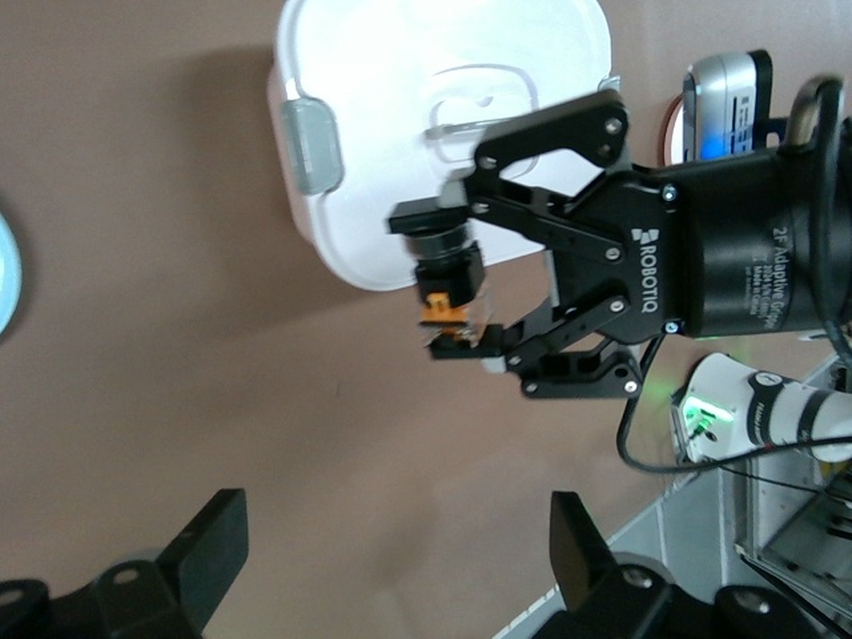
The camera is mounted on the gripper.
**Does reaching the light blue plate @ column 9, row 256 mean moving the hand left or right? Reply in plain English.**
The light blue plate @ column 9, row 256 is positioned to the gripper's left.

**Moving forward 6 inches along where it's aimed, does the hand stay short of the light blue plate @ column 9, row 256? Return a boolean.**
True

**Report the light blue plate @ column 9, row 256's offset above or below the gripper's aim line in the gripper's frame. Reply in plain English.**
The gripper's vertical error to the light blue plate @ column 9, row 256, expressed in its own frame, is 3.7 inches up.

